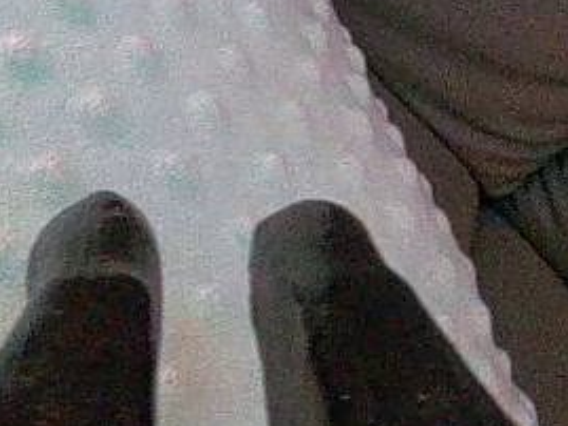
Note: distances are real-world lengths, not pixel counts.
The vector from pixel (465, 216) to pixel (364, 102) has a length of 20.1 cm.
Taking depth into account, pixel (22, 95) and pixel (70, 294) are 9.2 cm apart.
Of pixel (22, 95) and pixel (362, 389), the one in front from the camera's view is pixel (362, 389).
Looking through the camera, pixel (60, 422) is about 6.3 cm away.
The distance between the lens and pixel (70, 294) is 7.4 cm.
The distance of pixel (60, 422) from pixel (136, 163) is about 10.5 cm.
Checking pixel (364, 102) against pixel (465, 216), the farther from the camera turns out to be pixel (465, 216).
